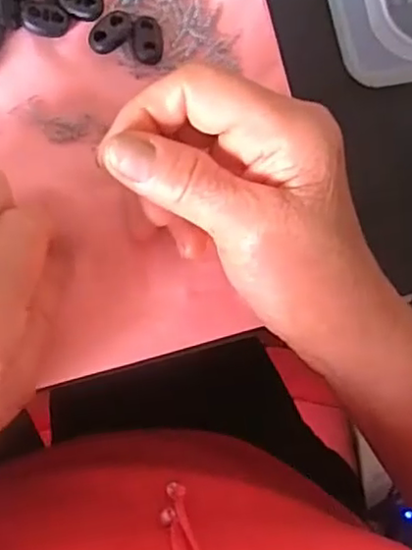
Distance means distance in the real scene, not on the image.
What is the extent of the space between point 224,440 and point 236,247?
0.665ft

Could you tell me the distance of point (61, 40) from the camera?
11.62 inches

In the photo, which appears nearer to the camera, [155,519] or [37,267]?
[37,267]

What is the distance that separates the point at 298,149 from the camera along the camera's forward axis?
0.720 ft

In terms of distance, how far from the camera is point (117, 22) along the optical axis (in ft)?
0.965

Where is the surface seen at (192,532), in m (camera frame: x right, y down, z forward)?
(-0.006, 0.113, 0.274)

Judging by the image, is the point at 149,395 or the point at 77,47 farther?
the point at 149,395

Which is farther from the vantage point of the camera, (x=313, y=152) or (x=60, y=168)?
(x=60, y=168)

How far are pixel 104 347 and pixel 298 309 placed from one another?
3.63 inches

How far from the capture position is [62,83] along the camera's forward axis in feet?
0.966

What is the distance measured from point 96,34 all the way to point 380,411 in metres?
0.211

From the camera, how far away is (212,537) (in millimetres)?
270

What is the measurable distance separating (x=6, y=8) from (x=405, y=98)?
203 millimetres

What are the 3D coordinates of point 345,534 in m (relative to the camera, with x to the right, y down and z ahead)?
(0.060, 0.113, 0.276)

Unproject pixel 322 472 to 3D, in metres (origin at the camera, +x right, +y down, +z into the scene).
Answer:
(0.098, 0.169, 0.543)

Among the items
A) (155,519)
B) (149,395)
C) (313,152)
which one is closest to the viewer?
(313,152)

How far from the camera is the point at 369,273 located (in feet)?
0.799

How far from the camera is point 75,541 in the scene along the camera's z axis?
0.925 ft

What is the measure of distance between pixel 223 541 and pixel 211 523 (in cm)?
1.3

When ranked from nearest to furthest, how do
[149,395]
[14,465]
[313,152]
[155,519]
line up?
1. [313,152]
2. [155,519]
3. [14,465]
4. [149,395]

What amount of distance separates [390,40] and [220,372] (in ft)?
1.164

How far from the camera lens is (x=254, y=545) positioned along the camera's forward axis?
0.863 feet

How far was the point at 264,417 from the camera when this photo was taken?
0.558 m
